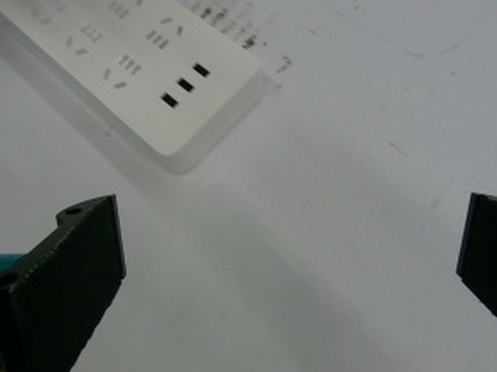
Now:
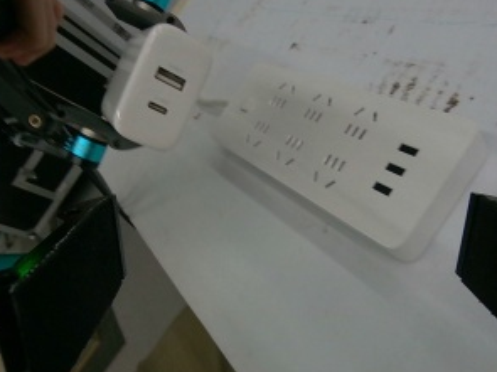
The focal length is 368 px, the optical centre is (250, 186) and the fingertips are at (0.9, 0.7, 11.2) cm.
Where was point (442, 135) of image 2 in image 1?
[231, 66]
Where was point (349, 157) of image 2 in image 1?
[145, 63]
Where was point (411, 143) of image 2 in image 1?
[205, 66]
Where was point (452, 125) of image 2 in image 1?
[241, 59]
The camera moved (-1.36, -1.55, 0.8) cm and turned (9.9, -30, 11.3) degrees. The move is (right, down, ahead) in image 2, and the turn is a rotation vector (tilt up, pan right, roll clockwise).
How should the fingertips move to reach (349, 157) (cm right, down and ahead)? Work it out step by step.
Same point in image 1: (145, 63)
Lens distortion: small, but the parallax is too slight for a reliable depth
Depth by eye ≈ 24.2 cm
Right of the camera = (x - centre x) · depth / focal length = (349 - 250) · 24.2 / 368 = 6.5 cm
Down from the camera = (y - centre y) · depth / focal length = (157 - 186) · 24.2 / 368 = -1.9 cm
From the fingertips = (right, down, depth) - fingertips = (6.5, -1.9, 24.2) - (0.9, 0.7, 11.2) = (5.6, -2.6, 13.0) cm
Would closing now pinch that exact spot? no
